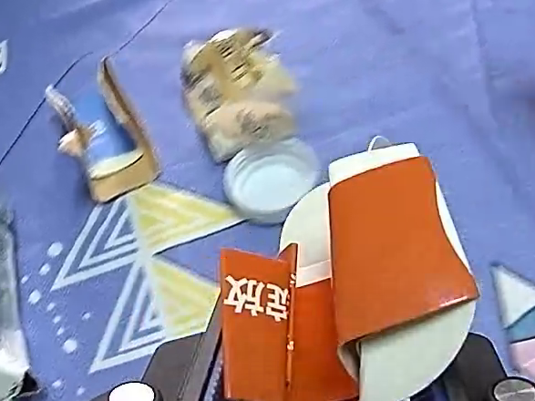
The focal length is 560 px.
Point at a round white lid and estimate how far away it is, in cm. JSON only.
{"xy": [269, 177], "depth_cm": 24.6}
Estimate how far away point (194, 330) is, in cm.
20.7
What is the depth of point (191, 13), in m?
0.351
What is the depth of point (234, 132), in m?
0.243
